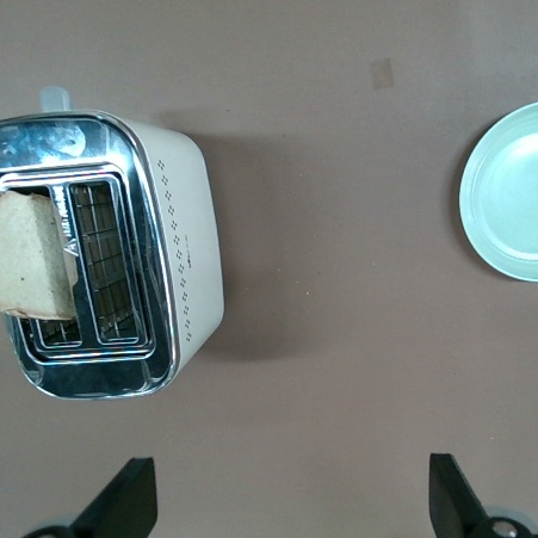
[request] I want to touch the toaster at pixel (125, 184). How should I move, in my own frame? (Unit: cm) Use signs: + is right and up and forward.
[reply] -15.1, 13.0, 21.9
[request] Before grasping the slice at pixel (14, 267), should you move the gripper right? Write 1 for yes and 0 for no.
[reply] 0
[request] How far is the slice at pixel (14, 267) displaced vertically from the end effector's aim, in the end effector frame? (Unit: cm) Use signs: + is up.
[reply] 6.3
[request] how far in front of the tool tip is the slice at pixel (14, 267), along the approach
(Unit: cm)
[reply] 20.5
